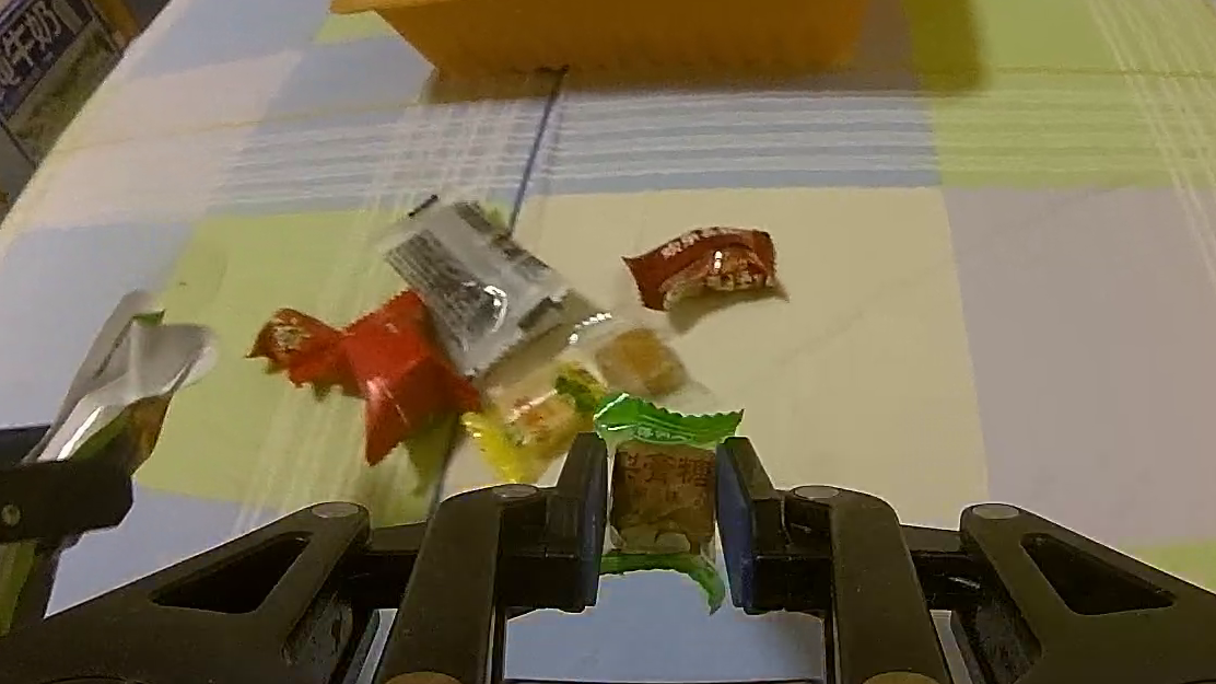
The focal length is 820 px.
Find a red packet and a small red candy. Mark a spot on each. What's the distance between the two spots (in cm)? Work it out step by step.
Red packet: pixel (396, 374), depth ≈ 25.0 cm
Small red candy: pixel (708, 265), depth ≈ 27.7 cm
Gap in the image plane ≈ 10.6 cm
Depth gap = 27.7 − 25.0 = 2.7 cm
Distance = √(gap in the image plane² + depth gap²) = √(10.6² + 2.7²) = 10.9 cm
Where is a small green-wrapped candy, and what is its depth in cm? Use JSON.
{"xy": [661, 478], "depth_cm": 12.7}
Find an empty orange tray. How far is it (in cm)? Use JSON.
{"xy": [620, 30], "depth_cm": 36.2}
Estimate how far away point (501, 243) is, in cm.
29.4
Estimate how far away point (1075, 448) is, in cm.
22.3
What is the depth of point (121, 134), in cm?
45.0
